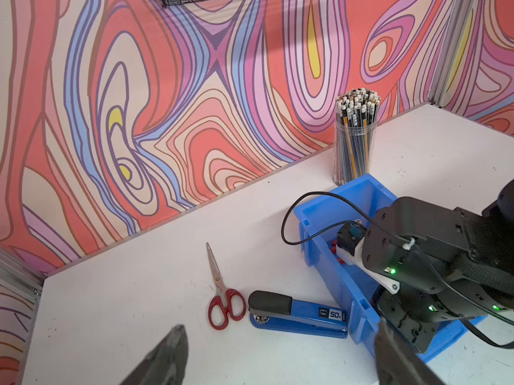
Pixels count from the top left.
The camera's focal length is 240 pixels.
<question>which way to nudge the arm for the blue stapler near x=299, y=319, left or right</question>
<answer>That's right.</answer>
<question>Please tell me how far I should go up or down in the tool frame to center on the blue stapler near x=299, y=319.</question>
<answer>Go 0.209 meters down.</answer>
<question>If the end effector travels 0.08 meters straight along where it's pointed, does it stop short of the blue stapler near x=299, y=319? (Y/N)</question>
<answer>Y.</answer>
